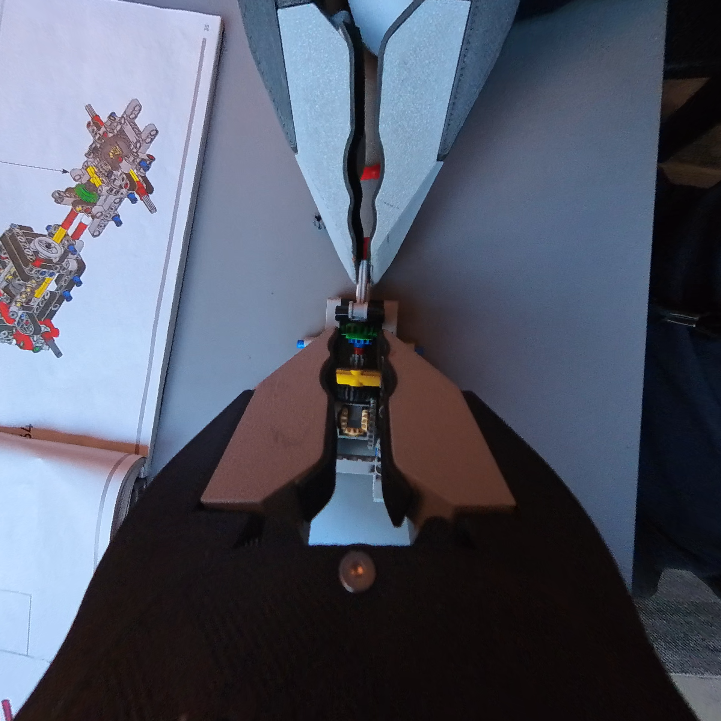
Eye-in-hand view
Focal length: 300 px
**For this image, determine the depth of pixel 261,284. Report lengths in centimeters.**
18

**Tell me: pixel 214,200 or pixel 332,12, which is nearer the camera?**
pixel 332,12

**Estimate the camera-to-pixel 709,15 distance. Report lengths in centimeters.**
21

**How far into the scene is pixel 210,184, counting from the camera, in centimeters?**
18

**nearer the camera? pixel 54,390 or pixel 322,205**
pixel 322,205

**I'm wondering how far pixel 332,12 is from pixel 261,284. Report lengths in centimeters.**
12

